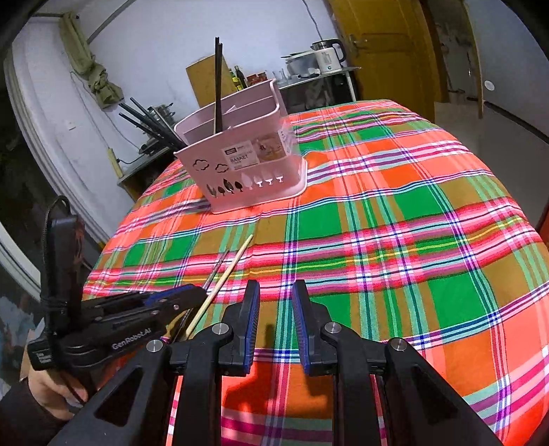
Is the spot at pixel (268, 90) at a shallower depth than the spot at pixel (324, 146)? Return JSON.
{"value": true}

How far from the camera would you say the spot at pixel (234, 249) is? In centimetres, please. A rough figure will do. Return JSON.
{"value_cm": 24}

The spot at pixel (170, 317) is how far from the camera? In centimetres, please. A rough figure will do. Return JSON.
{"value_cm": 15}

